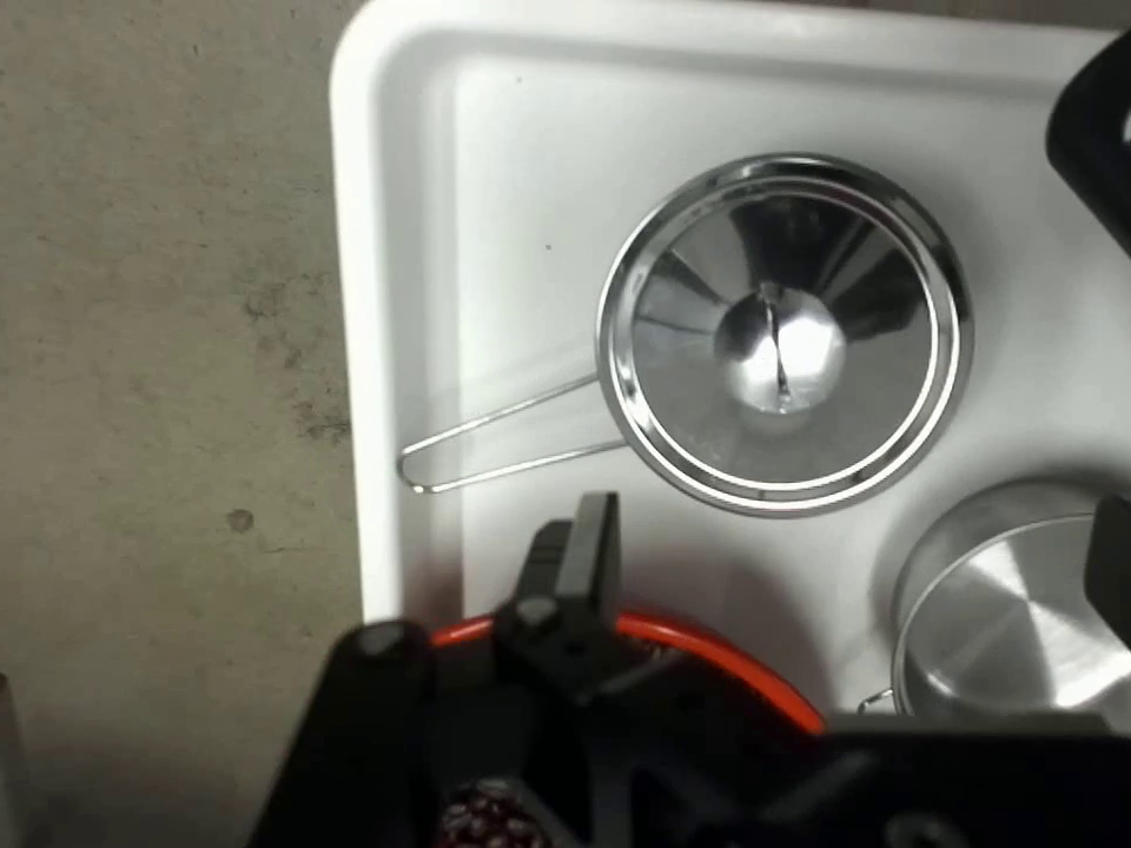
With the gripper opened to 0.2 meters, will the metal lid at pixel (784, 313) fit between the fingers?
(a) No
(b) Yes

(b)

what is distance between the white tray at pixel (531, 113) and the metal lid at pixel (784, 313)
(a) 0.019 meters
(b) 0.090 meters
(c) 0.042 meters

(b)

